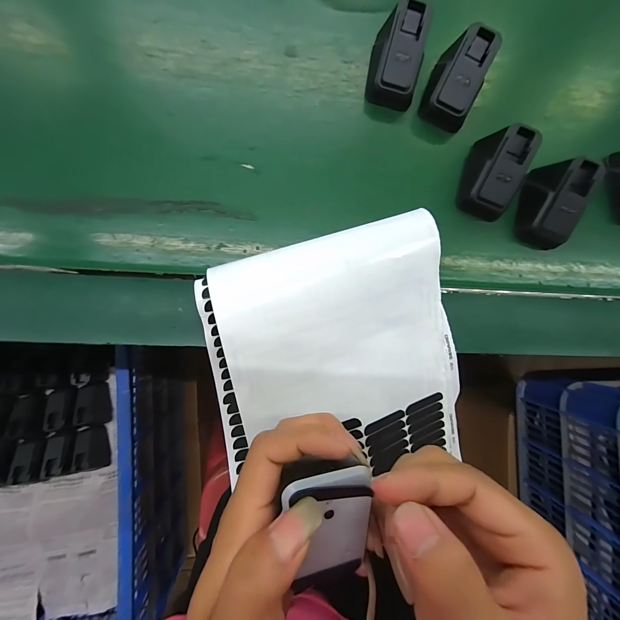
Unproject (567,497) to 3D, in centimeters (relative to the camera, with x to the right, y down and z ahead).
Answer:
(43.4, 31.7, 50.2)

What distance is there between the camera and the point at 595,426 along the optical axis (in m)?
0.459

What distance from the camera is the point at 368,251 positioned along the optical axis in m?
0.211

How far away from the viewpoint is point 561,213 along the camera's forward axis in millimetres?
248

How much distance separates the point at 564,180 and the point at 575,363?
1.025 metres

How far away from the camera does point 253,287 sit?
0.188 m

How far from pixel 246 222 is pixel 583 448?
0.621 metres

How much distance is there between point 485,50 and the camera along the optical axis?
24.5 centimetres

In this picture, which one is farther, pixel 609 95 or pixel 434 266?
pixel 609 95

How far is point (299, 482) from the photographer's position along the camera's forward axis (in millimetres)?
134

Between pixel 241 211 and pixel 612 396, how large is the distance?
56.6cm

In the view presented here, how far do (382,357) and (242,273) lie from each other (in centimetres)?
12.1

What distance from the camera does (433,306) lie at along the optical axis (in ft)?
0.761

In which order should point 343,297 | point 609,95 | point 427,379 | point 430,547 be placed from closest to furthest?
point 430,547, point 343,297, point 427,379, point 609,95

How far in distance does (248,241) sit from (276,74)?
0.493 ft

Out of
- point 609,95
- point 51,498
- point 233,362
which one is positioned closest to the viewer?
point 233,362

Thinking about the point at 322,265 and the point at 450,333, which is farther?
the point at 450,333

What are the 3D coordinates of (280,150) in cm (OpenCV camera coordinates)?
(-2.5, -13.6, 25.4)

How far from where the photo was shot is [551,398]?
0.529 meters

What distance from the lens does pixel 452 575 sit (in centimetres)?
11.3

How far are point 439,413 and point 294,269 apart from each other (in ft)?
0.578

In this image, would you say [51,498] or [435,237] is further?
[51,498]

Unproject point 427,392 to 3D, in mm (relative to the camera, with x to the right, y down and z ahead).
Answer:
(96, 68, 245)
